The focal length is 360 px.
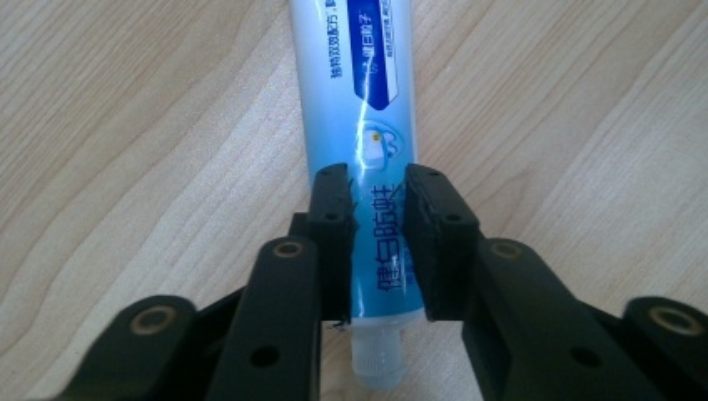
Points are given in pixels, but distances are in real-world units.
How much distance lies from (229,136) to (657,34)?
0.18 meters

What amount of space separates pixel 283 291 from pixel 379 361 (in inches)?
2.86

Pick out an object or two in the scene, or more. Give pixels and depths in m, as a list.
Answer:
- tube (368, 101): 0.118 m

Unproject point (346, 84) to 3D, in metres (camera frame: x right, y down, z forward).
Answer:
(-0.003, -0.038, 0.119)

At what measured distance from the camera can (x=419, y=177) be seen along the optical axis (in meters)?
0.10

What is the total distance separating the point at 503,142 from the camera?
15.1 cm

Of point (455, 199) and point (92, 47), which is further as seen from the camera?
point (92, 47)

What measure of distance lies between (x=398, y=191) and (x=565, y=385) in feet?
0.22

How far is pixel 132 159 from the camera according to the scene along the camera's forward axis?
0.472 ft

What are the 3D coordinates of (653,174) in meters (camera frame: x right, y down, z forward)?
(0.129, -0.011, 0.154)

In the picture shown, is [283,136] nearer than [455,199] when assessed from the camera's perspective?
No

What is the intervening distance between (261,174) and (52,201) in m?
0.08

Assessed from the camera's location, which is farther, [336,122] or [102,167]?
[102,167]

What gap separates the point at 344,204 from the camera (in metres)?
0.09

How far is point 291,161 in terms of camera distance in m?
0.15

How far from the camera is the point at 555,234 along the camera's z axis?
152mm

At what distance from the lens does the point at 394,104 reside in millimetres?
119

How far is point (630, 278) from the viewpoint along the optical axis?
0.15 meters
